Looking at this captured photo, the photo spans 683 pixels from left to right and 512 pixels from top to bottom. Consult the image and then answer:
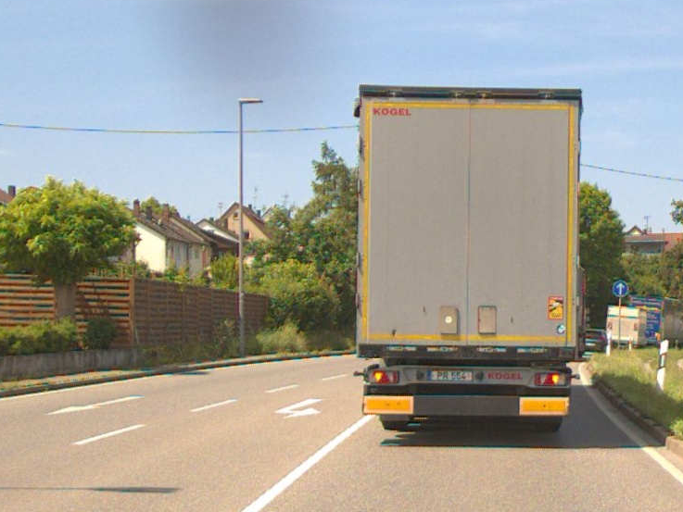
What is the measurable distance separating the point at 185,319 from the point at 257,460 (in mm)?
28256

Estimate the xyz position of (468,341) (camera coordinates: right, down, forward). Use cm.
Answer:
(143, 92, 1685)

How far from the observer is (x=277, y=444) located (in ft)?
57.2

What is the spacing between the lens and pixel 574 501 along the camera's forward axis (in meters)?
12.2

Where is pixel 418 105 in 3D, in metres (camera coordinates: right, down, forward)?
(0.87, -1.62, 16.93)

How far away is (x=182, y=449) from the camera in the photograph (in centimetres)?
1700

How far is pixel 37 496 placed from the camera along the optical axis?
1266 cm

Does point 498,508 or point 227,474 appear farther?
point 227,474

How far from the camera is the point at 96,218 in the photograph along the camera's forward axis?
119 ft

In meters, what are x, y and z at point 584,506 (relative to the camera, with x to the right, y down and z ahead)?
(1.93, 1.92, 11.79)

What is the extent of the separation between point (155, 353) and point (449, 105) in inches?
945

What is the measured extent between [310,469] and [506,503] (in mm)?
3290

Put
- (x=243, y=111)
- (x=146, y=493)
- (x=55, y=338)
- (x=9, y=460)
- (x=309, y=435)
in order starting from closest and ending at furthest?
(x=146, y=493), (x=9, y=460), (x=309, y=435), (x=55, y=338), (x=243, y=111)

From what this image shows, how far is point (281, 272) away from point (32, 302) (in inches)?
808

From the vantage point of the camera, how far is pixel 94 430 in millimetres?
19853

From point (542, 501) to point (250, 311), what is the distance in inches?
1641

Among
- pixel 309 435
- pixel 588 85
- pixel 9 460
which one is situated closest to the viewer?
pixel 9 460

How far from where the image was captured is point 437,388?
17919 mm

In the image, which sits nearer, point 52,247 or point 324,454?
point 324,454

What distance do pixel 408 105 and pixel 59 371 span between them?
18.7 metres

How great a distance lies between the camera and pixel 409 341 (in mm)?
16913

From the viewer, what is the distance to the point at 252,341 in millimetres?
51112
